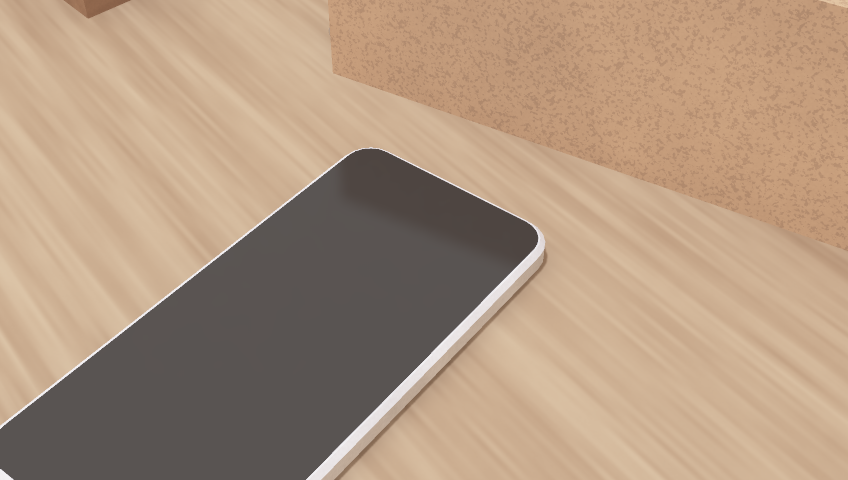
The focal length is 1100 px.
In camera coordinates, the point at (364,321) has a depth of 28.7 centimeters.
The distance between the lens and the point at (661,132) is 32.5 centimeters.
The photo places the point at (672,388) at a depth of 28.1 centimeters.
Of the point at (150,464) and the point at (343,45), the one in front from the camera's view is the point at (150,464).
